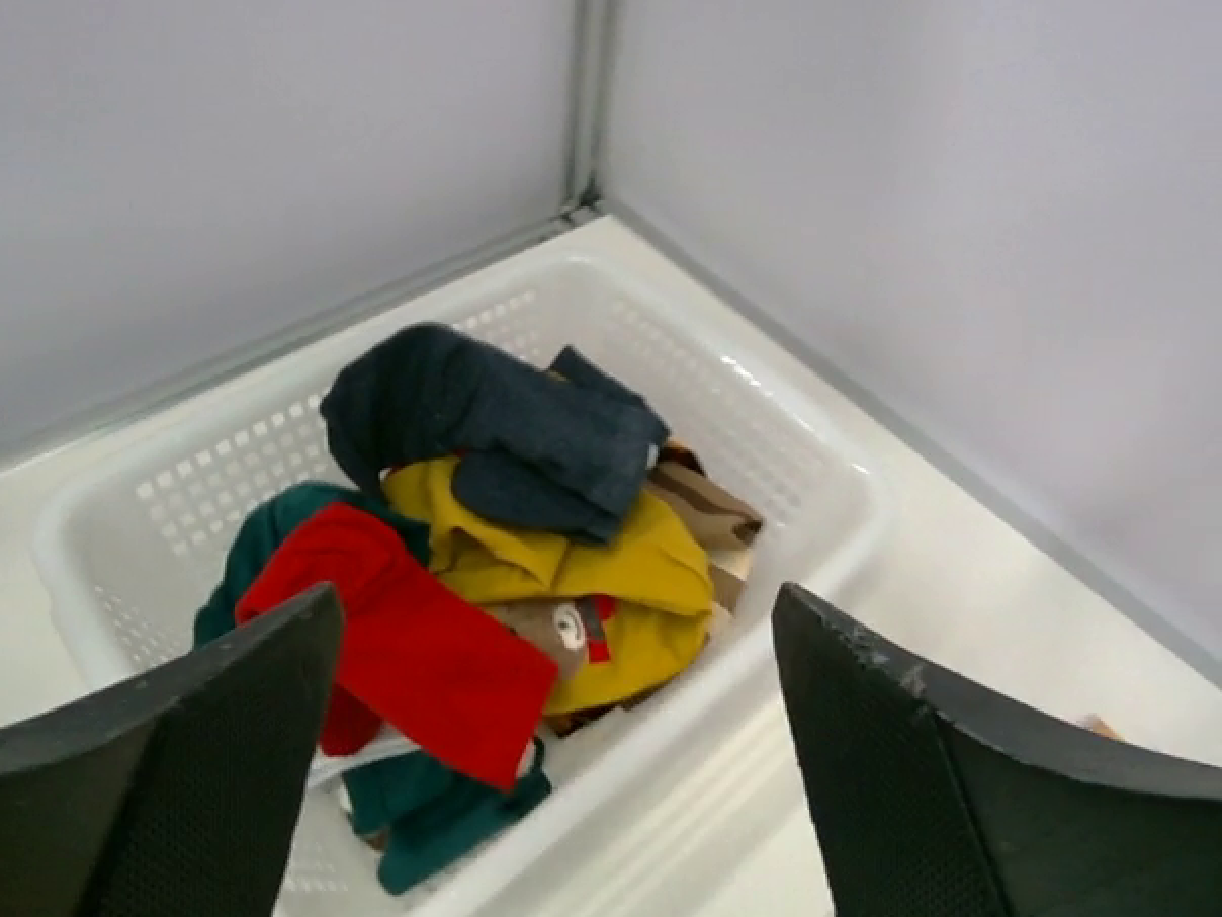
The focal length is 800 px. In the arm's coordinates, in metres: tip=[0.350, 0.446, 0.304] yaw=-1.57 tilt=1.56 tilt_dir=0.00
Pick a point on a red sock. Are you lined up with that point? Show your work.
Red sock: at (427, 667)
Where the gripper would land if lowered straight down: (525, 858)
Offset right in the picture ≈ -0.042 m
Offset up in the picture ≈ 0.068 m
Picture right, in the arm's axes = (cos(yaw), sin(yaw)) = (cos(-1.57), sin(-1.57)) = (0.001, -1.000)
Picture up, in the arm's axes = (-sin(yaw), cos(yaw)) = (1.000, 0.001)
Move = offset right × picture right + offset up × picture up = -0.042 × (0.001, -1.000) + 0.068 × (1.000, 0.001) = (0.068, 0.042) m
New position = tip + move = (0.350, 0.446) + (0.068, 0.042) = (0.418, 0.488) m
Length of the move = √(0.068² + 0.042²) = 0.080 m
Lined up (within 0.02 m)? 0.080 ≥ 0.02, so no
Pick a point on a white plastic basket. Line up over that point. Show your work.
White plastic basket: at (132, 541)
Where the gripper would land if lowered straight down: (525, 858)
Offset right in the picture ≈ -0.197 m
Offset up in the picture ≈ 0.148 m
Picture right, in the arm's axes = (cos(yaw), sin(yaw)) = (cos(-1.57), sin(-1.57)) = (0.001, -1.000)
Picture up, in the arm's axes = (-sin(yaw), cos(yaw)) = (1.000, 0.001)
Move = offset right × picture right + offset up × picture up = -0.197 × (0.001, -1.000) + 0.148 × (1.000, 0.001) = (0.148, 0.197) m
New position = tip + move = (0.350, 0.446) + (0.148, 0.197) = (0.498, 0.643) m
Length of the move = √(0.148² + 0.197²) = 0.246 m
Lined up to begin with (within 0.02 m)? 0.246 ≥ 0.02, so no
